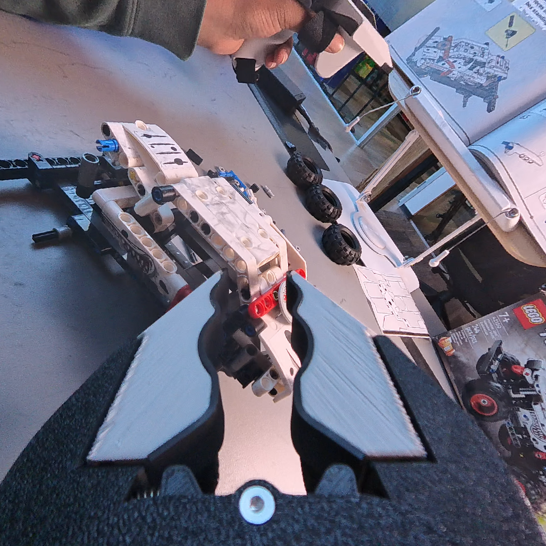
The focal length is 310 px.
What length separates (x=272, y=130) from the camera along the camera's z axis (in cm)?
50.9

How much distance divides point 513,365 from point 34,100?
1.765 feet

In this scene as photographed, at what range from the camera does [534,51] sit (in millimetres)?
391

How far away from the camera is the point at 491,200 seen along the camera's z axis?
14.56 inches

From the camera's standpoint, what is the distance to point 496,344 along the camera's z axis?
396 millimetres

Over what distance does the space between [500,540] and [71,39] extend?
430 mm

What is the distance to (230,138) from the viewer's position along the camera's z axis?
40.5cm

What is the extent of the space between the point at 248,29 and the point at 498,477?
14.83 inches

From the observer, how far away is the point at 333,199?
0.45 metres

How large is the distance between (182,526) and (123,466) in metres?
0.02

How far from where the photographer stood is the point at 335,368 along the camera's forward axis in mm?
82

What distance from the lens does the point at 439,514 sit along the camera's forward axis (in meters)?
0.05

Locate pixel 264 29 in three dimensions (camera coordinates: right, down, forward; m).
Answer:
(-0.009, -0.224, 0.317)

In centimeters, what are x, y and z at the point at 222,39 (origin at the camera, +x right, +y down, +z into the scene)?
(-5.0, -22.2, 32.5)

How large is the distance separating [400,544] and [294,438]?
0.04 meters

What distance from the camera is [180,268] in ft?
0.53

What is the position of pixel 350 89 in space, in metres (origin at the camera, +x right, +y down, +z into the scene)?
(1.096, -2.614, 4.907)
